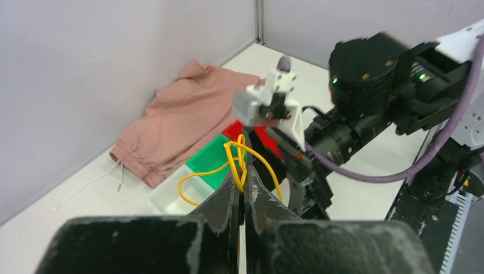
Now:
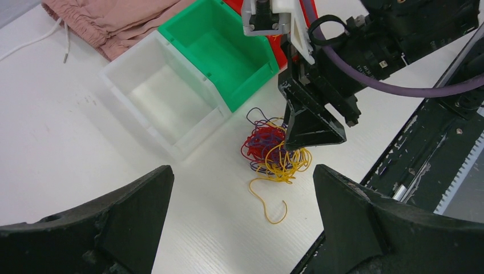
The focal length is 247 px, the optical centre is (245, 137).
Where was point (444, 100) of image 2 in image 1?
[413, 191]
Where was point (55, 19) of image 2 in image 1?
[115, 161]
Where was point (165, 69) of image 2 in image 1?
[190, 189]
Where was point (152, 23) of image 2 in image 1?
[181, 157]
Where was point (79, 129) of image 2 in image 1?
hidden
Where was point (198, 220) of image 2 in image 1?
out of view
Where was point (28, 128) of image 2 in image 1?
hidden
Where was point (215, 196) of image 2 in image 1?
out of view
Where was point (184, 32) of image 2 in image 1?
[203, 162]
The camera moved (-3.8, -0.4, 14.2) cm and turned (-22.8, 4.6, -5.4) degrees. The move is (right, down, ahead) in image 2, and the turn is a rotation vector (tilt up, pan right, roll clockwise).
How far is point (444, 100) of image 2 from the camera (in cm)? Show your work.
Same point in image 1: (413, 191)
Lens distortion: small
Corrected for the turn = (413, 191) rotated by (22.8, -4.6, 5.4) degrees = (382, 105)
Shift in x = 382 - 444 = -62 px
Pixels from centre = 382 - 245 = 137 px
Depth = (focal length * move right - pixels from centre * move ahead) / shift = (247 * (-3.8) - 137 * 14.2) / (-62) = (-938.6 - 1945.4) / (-62) = -2884 / (-62) = 46.5 cm
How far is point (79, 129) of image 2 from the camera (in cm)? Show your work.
Same point in image 1: hidden, so can't triangulate
Depth by eye ≈ 42.9 cm
